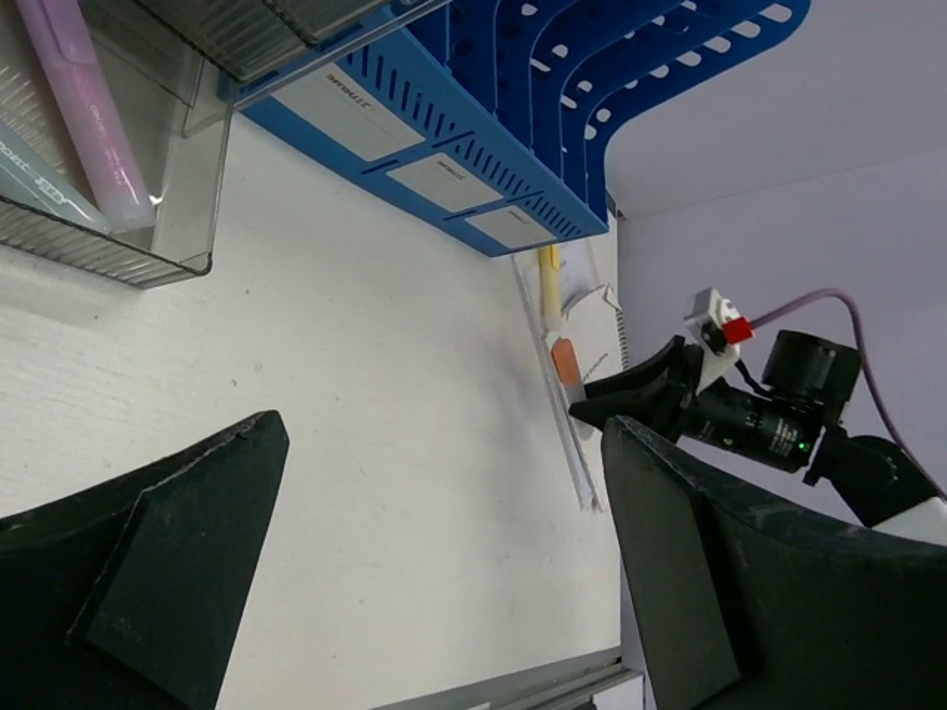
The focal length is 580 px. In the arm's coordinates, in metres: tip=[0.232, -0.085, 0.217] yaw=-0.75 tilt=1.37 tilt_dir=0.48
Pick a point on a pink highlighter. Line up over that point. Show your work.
Pink highlighter: pixel (56, 28)
Where the gripper would land: (60, 465)
Offset right in the picture ≈ -0.049 m
Offset up in the picture ≈ 0.179 m
Picture right, in the arm's axes = (cos(yaw), sin(yaw)) = (cos(-0.75), sin(-0.75)) = (0.732, -0.682)
Picture up, in the arm's axes = (-sin(yaw), cos(yaw)) = (0.682, 0.732)
Move = offset right × picture right + offset up × picture up = -0.049 × (0.732, -0.682) + 0.179 × (0.682, 0.732) = (0.086, 0.164) m
New position = tip + move = (0.232, -0.085) + (0.086, 0.164) = (0.318, 0.079) m
Length of the move = √(0.086² + 0.164²) = 0.185 m
Lined up before the move (within 0.02 m)? 0.185 ≥ 0.02, so no
